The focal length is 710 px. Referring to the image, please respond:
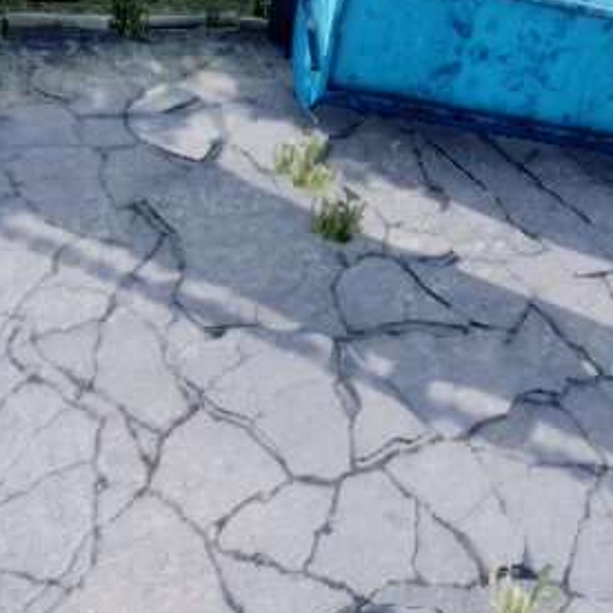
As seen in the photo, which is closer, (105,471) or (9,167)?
(105,471)

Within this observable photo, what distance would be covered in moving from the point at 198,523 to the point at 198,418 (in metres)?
0.65

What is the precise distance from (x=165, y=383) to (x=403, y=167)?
3247mm

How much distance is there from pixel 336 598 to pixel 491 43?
4.53 metres

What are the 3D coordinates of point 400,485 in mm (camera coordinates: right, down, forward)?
(594, 1011, 4462)

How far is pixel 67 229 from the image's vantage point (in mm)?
5627

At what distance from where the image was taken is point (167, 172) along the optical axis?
20.7ft

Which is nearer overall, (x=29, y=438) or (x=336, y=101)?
(x=29, y=438)

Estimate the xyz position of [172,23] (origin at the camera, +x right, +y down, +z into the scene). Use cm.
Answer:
(-158, -338, 827)

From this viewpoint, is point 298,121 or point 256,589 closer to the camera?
point 256,589

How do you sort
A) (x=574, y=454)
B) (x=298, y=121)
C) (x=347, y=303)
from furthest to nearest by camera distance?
(x=298, y=121)
(x=347, y=303)
(x=574, y=454)

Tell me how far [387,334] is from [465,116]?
250cm

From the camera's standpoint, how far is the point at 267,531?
4189 mm

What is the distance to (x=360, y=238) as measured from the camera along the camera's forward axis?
6028mm

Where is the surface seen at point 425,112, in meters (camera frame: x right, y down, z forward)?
(1.14, -1.86, 6.49)

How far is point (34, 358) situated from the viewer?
479 cm

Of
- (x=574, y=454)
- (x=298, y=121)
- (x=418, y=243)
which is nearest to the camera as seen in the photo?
(x=574, y=454)

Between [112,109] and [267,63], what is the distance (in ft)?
6.70

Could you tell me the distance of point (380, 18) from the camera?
587 cm

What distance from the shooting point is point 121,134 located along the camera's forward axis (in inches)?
260

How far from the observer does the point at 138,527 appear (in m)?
4.14

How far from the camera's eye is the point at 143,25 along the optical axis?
8.16 m

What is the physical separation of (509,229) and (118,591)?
4.19m
